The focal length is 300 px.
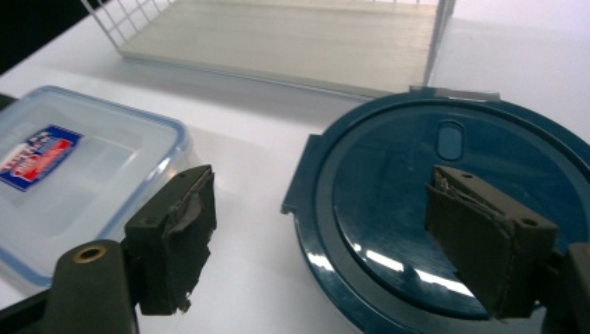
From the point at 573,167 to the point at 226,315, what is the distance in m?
0.208

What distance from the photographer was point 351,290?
12.8 cm

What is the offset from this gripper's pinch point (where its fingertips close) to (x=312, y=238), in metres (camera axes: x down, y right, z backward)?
(0.028, 0.000, -0.031)

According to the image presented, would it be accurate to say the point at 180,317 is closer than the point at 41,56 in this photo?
Yes

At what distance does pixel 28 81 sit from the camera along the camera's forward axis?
0.419 metres

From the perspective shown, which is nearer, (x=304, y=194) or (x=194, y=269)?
(x=194, y=269)

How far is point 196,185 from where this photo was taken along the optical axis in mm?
86

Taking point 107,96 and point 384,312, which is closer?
point 384,312

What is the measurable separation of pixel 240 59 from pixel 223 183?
157 mm

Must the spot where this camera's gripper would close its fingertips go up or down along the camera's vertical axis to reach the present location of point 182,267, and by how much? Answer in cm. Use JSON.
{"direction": "down", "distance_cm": 1.9}

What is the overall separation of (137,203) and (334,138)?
123 millimetres

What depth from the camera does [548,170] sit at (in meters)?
0.144

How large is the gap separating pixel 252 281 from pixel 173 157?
0.322 feet

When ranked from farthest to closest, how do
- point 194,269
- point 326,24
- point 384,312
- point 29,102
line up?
point 326,24 > point 29,102 > point 384,312 > point 194,269

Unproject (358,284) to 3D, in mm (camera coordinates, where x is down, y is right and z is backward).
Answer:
(51, 27, -129)

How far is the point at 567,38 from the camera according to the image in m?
0.290

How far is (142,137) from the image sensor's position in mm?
208

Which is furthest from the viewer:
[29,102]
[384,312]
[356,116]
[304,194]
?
[29,102]

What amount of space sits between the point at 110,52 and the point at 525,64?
1.660 ft

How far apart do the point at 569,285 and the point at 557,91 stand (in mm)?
276

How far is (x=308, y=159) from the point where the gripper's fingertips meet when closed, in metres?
0.061

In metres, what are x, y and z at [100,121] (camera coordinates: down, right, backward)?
(-0.034, -0.145, -0.225)

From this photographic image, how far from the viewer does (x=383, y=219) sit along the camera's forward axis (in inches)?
5.68

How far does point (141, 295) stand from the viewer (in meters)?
0.068

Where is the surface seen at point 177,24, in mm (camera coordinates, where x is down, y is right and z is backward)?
(-197, -162, -417)

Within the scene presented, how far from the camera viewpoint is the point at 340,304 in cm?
12.5

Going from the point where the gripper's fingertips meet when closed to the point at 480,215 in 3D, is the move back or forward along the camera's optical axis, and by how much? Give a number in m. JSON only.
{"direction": "back", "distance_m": 0.038}
